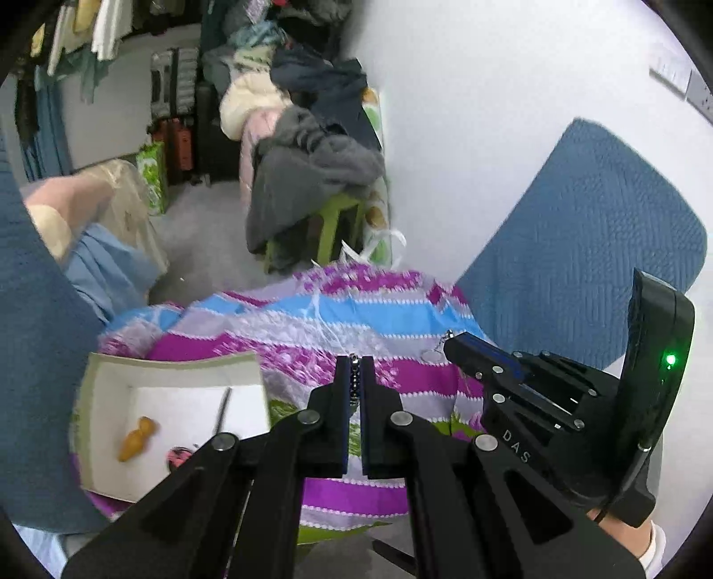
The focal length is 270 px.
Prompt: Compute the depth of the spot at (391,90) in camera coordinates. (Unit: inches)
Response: Maybe 30.8 in.

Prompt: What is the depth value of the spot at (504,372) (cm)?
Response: Depth: 14.1 cm.

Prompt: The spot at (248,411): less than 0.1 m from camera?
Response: no

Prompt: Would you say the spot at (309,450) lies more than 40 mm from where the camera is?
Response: yes

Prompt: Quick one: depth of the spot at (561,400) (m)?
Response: It's 0.128 m away.

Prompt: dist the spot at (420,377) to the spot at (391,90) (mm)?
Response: I get 938 mm.

